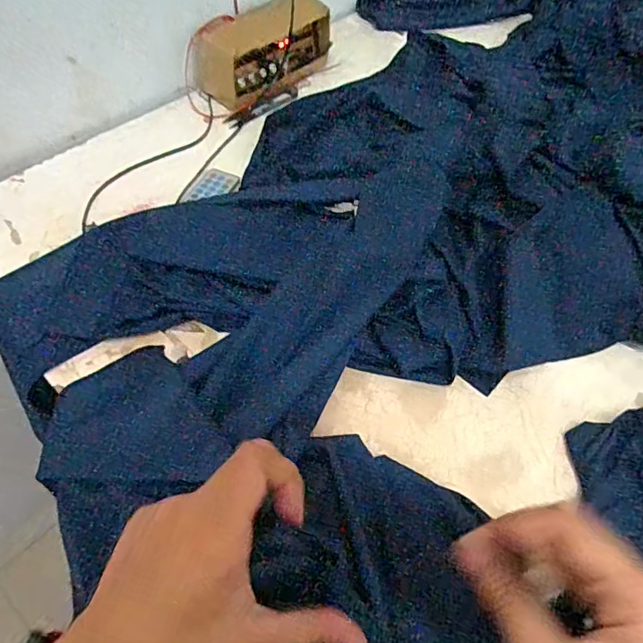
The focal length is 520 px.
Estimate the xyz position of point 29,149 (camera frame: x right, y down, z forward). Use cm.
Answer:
(-35.9, -21.1, 65.1)

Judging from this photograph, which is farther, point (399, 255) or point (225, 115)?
point (225, 115)

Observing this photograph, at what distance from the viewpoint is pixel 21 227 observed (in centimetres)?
56.7

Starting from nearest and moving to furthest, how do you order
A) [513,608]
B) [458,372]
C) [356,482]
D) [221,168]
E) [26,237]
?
[513,608] → [356,482] → [458,372] → [26,237] → [221,168]

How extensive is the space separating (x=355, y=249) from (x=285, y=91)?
1.073 ft

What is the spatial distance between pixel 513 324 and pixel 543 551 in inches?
10.97

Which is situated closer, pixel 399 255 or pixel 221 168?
pixel 399 255

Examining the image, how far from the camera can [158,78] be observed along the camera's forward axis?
676 mm

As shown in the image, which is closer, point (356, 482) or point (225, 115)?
point (356, 482)

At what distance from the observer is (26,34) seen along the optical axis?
56.3 centimetres

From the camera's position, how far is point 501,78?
0.670 metres

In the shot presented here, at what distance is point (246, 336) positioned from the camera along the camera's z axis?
0.467 metres

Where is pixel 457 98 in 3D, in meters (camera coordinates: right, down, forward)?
(0.168, -0.275, 0.645)

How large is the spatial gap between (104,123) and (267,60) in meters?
0.225

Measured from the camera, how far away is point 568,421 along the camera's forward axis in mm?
448

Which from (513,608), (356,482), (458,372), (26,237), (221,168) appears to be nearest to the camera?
(513,608)

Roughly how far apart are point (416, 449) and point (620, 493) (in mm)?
161

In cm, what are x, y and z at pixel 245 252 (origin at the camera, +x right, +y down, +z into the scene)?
(-7.4, -6.7, 51.0)

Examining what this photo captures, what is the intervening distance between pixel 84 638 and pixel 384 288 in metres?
0.338

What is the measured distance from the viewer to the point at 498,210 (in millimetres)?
514

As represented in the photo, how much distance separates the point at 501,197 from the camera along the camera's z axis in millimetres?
523

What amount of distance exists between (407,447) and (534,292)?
0.186 meters

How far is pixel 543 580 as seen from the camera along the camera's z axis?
212 mm
